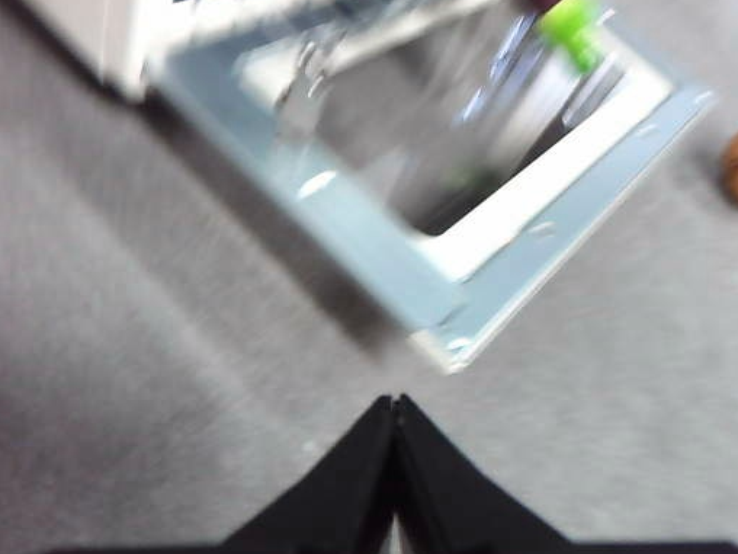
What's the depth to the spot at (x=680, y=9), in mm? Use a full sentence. Relative to the camera, the spot at (x=680, y=9) sits at a depth of 564 millimetres.
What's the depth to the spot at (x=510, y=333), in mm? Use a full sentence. Relative to the camera, the spot at (x=510, y=333) sits at a depth of 300 millimetres.
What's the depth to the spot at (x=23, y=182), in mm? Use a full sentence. Relative to the camera, the spot at (x=23, y=182) sits at a depth of 254 millimetres.
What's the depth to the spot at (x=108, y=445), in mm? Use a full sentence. Relative to the camera, the spot at (x=108, y=445) sits at a depth of 214 millimetres.
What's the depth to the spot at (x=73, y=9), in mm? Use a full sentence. Relative to the camera, the spot at (x=73, y=9) sits at a depth of 244 millimetres.
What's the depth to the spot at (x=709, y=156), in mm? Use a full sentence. Relative to the camera, the spot at (x=709, y=156) sits at a depth of 453 millimetres.
